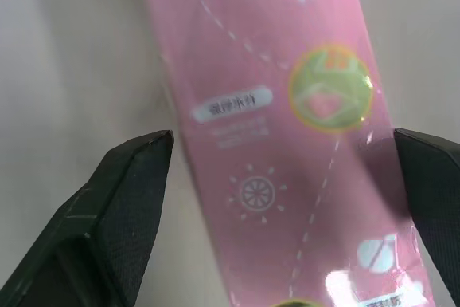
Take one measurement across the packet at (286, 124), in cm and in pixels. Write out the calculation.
Actual size ≈ 5.9 cm
Edges: (184, 150), (385, 99)
Size in the image = √((385 - 184)² + (150 - 99)²) = 207 px
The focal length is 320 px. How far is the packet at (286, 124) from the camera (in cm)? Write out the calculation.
Depth = focal length · actual size / size in the image = 320 · 5.9 / 207 = 9.1 cm
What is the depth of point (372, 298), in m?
0.087
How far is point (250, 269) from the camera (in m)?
0.086
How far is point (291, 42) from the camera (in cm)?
8.8
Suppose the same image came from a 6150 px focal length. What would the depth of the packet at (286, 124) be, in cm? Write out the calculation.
Depth = focal length · actual size / size in the image = 6150 · 5.9 / 207 = 175.3 cm
